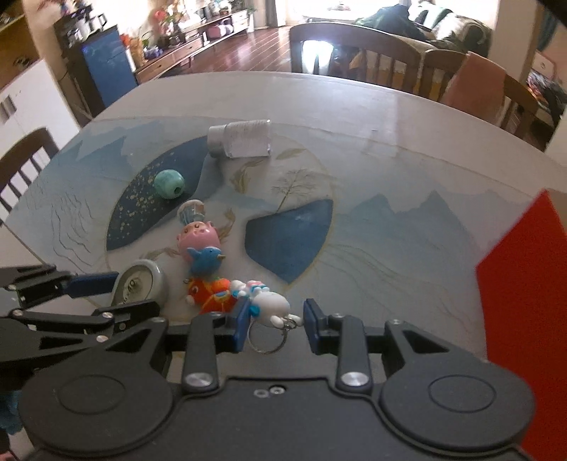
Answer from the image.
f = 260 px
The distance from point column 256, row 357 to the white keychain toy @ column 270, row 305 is 0.062 m.
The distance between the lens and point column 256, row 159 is 0.287 m.
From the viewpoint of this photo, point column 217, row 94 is 0.394 m away.
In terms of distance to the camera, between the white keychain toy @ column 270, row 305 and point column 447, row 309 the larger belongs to point column 447, row 309.
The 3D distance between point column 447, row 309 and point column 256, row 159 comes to 0.244 m.
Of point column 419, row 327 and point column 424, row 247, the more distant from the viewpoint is point column 424, row 247.
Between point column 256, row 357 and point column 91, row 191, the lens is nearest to point column 256, row 357.
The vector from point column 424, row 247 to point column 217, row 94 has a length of 0.393 m.
